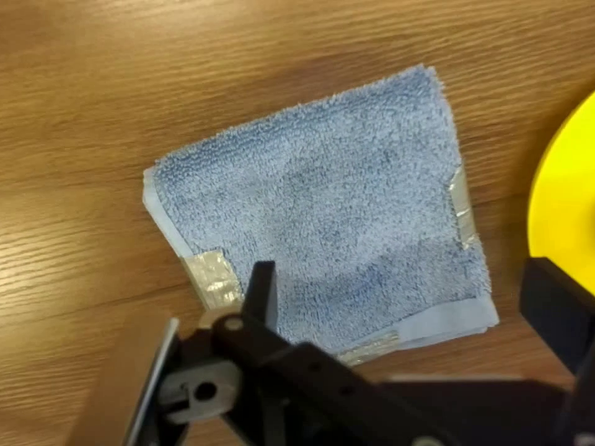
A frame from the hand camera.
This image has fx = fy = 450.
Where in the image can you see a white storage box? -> white storage box not found
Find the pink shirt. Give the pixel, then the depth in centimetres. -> no pink shirt visible
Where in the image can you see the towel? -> (323, 204)
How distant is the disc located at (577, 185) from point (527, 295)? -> 13.8 cm
